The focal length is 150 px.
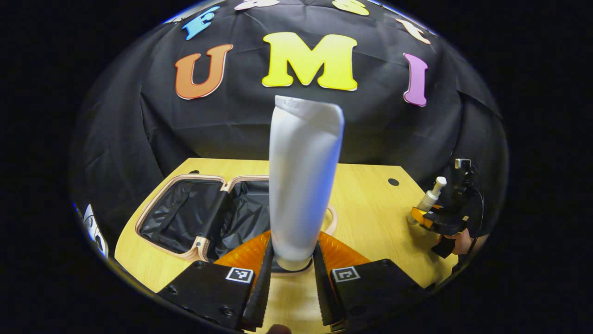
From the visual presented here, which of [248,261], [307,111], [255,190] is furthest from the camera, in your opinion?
[255,190]

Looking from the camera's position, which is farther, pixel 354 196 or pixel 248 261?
pixel 354 196

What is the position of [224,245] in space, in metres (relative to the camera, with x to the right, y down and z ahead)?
(-0.153, 0.186, 0.249)

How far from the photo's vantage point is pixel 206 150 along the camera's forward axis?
57.8 centimetres

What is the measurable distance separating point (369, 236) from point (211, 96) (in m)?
0.749

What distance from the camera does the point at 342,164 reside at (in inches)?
23.87

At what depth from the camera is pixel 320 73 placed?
15.30 inches

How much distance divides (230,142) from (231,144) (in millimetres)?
12

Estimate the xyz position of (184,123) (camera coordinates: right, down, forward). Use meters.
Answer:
(-0.509, -0.234, 0.498)

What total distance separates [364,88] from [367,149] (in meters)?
0.277

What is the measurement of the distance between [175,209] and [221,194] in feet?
0.506

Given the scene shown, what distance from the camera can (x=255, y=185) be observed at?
0.404m

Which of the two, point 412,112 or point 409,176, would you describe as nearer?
point 412,112

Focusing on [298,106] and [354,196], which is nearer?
[298,106]

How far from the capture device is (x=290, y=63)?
0.370 m

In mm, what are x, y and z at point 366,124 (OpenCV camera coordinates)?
(262, -187, 482)

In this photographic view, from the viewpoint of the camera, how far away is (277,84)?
0.417 metres

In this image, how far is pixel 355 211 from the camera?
0.391 meters

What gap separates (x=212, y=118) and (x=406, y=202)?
0.829 metres

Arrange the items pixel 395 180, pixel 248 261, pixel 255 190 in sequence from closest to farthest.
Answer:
1. pixel 248 261
2. pixel 255 190
3. pixel 395 180

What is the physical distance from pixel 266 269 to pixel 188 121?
698 mm

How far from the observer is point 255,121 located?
50.0 centimetres

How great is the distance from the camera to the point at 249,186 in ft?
1.319
